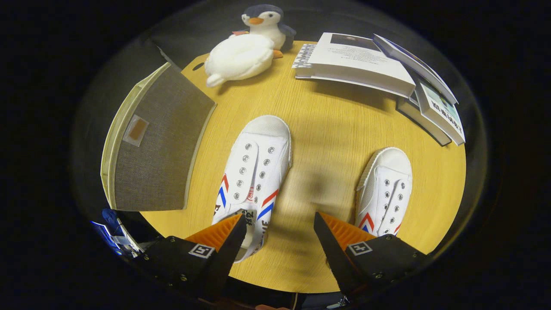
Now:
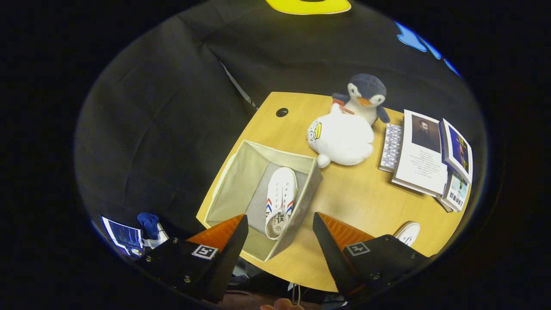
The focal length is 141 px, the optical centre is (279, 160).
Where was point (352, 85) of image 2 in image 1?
[244, 15]
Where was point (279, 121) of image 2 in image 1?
[193, 73]
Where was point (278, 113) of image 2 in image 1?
[194, 68]
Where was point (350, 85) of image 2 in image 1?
[243, 15]
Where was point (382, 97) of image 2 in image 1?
[274, 13]
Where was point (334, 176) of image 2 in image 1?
[233, 98]
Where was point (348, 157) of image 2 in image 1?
[239, 63]
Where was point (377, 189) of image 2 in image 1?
[296, 100]
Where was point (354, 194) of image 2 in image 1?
[260, 111]
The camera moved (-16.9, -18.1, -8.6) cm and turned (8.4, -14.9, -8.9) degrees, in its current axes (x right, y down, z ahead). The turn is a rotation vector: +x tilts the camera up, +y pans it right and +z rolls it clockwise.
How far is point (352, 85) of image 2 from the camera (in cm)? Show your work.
Match in image 1: (244, 15)
Lens distortion: too large to triangulate
Estimated depth ≈ 28.0 cm
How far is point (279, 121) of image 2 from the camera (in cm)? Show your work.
Match in image 1: (193, 73)
Lens distortion: too large to triangulate
Estimated depth ≈ 59.1 cm
